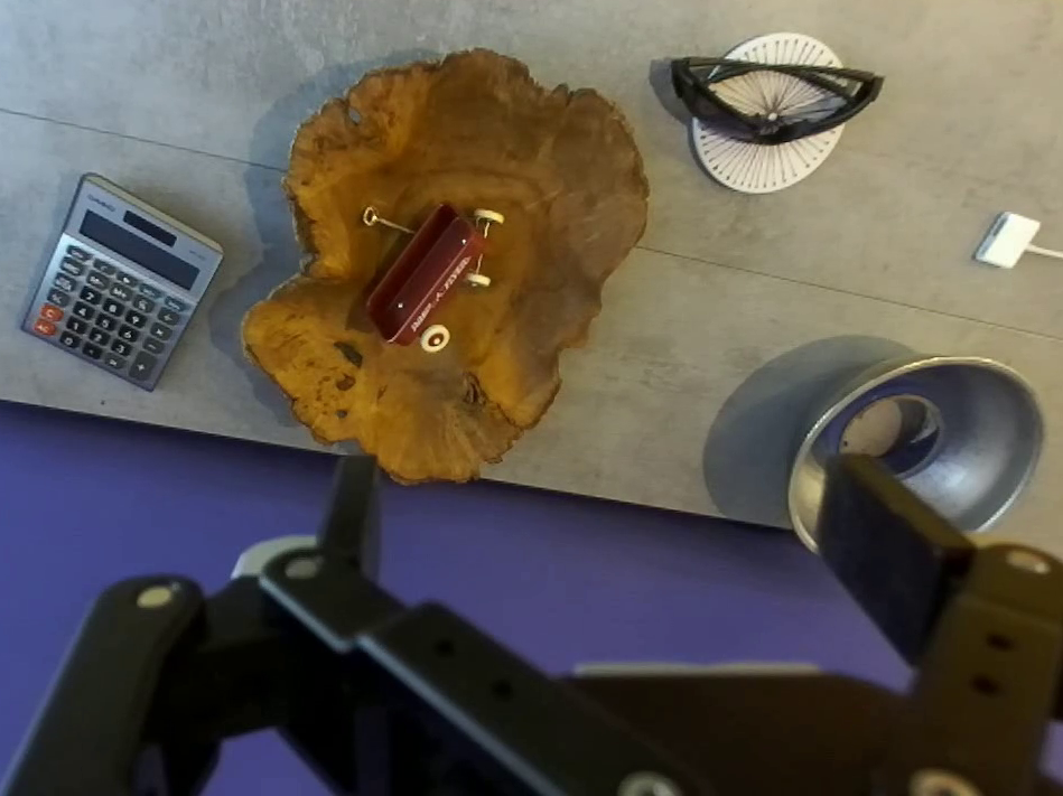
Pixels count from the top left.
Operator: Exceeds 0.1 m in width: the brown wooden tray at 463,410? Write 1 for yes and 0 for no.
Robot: 1
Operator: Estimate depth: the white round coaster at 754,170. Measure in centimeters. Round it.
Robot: 57 cm
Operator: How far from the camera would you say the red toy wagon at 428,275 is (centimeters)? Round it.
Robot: 55 cm
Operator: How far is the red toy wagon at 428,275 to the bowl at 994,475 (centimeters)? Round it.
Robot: 49 cm
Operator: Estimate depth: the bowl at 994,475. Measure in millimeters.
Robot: 659 mm
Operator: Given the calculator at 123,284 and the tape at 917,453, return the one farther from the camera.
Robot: the tape
